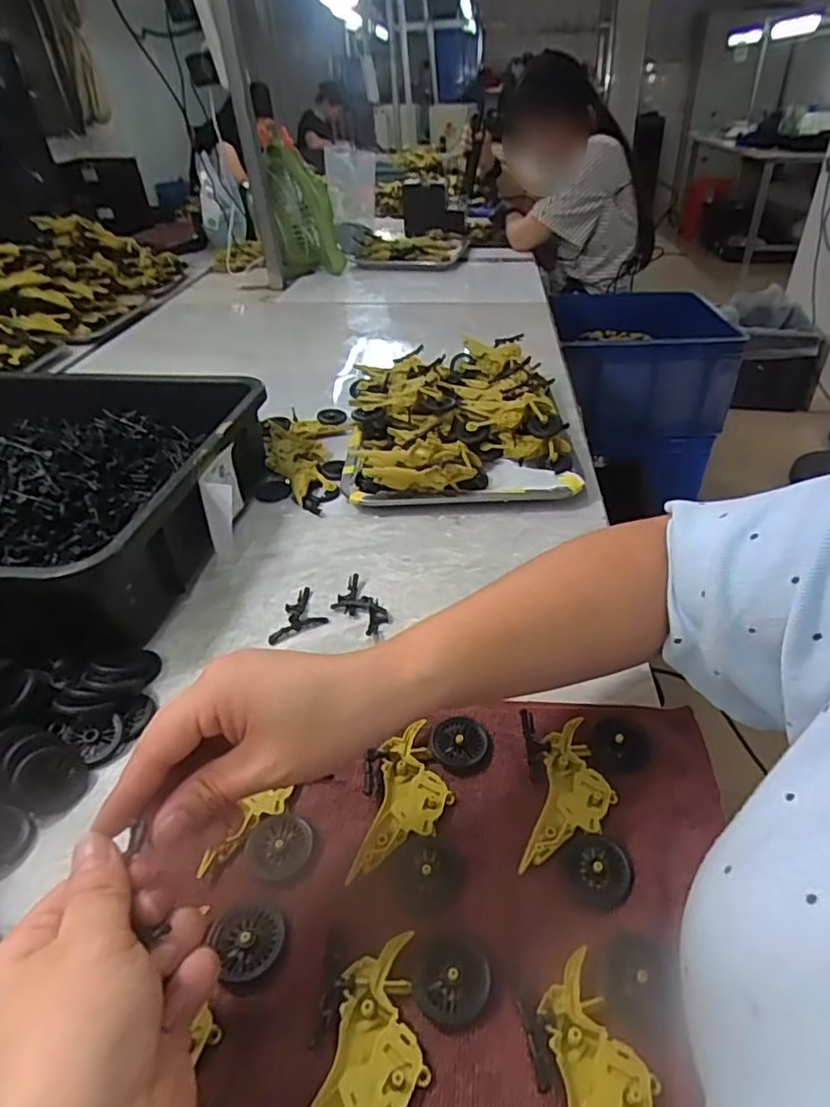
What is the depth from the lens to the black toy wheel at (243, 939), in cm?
30.3
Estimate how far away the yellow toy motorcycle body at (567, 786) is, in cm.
36.5
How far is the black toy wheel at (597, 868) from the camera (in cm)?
32.8
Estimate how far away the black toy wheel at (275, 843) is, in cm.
33.8
